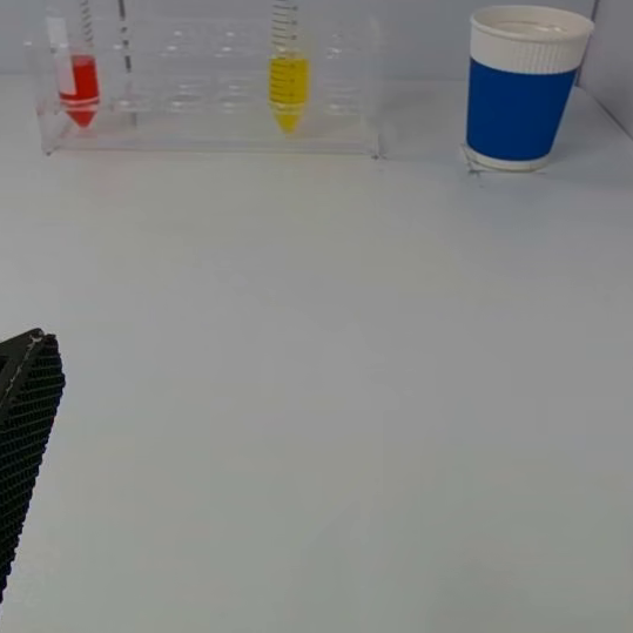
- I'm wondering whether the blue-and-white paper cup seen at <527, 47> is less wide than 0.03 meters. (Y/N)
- N.
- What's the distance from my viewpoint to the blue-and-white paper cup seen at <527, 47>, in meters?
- About 0.463 meters.
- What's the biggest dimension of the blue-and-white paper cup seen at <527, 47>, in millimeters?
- I'd say 110 millimeters.
